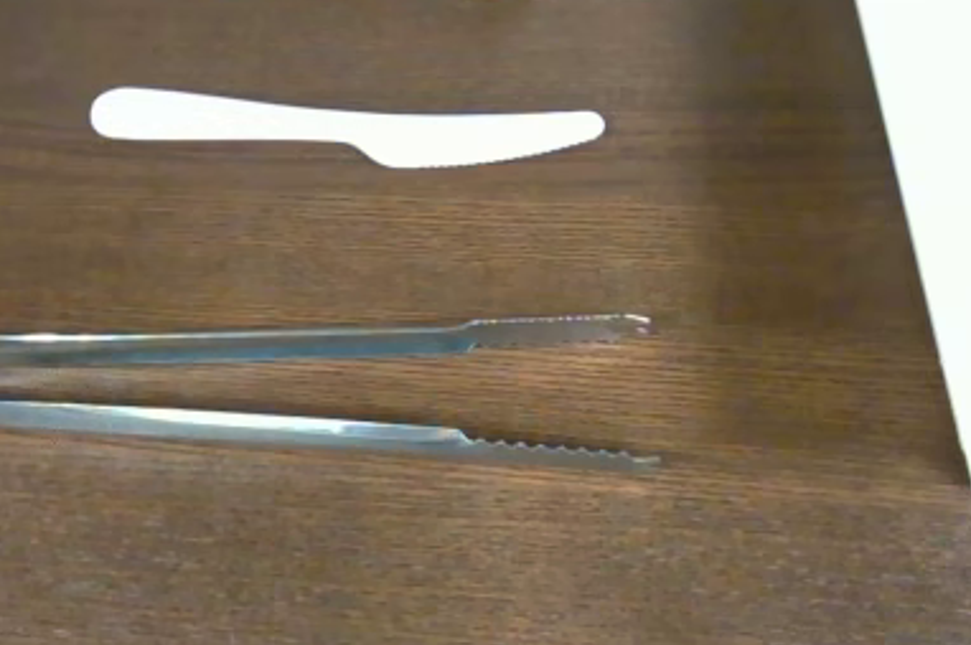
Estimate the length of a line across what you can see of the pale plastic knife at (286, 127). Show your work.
True size ≈ 17.1 cm
Edge pixels: (92, 117), (579, 144)
Size in pixels = √((579 - 92)² + (144 - 117)²) = 488 px
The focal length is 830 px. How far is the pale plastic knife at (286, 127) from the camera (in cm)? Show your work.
Depth = focal length × true size / size in pixels = 830 × 17.1 / 488 = 29.1 cm
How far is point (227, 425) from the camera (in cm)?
22.8
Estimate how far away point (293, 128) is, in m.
0.28
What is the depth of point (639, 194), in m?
0.25
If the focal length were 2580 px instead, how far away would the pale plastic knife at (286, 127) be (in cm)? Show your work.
Depth = focal length × true size / size in pixels = 2580 × 17.1 / 488 = 90.4 cm
